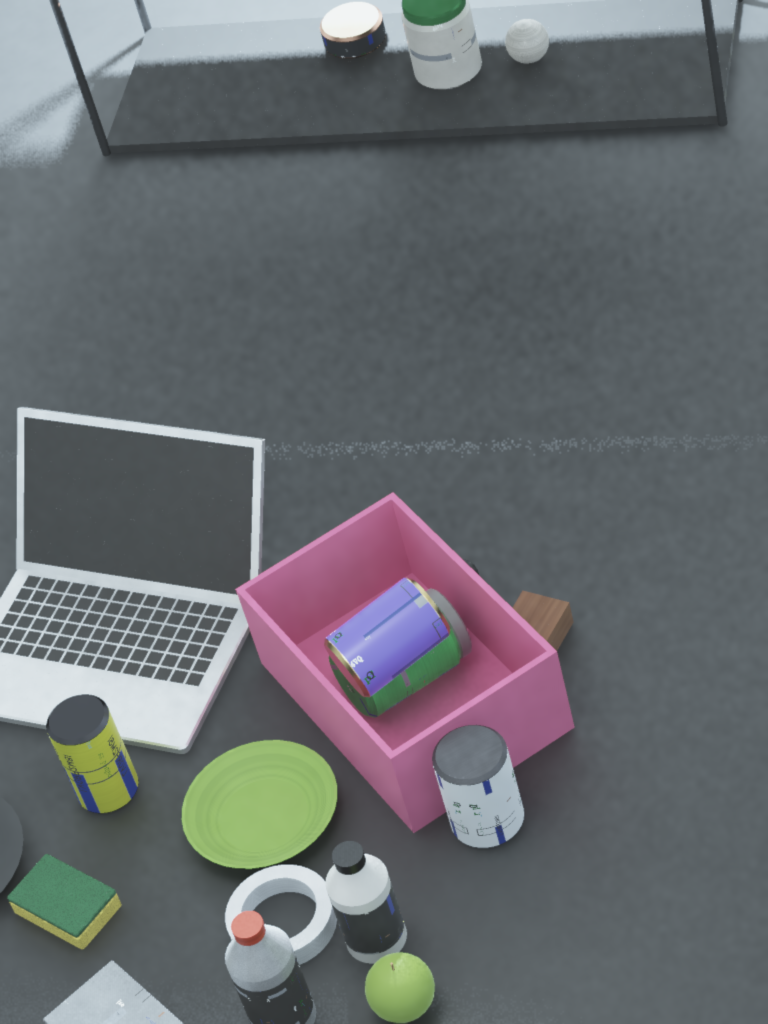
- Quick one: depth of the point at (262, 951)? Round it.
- roughly 8 feet
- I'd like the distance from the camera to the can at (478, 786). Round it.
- roughly 8 feet
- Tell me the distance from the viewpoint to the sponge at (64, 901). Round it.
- roughly 9 feet
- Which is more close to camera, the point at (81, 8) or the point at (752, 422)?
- the point at (752, 422)
